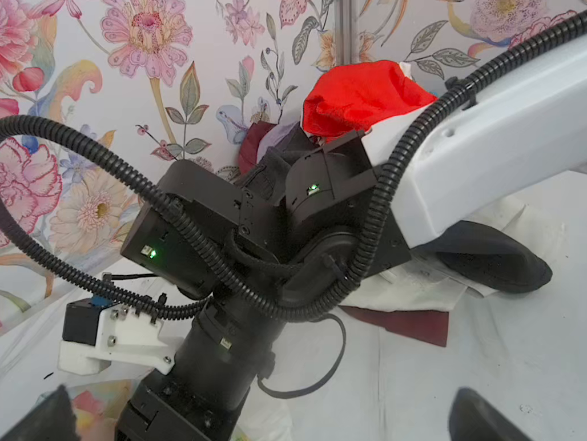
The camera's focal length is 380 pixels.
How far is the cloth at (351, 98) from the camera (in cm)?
61.3
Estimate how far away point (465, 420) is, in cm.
8.8
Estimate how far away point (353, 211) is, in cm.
22.1
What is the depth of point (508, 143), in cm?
19.8
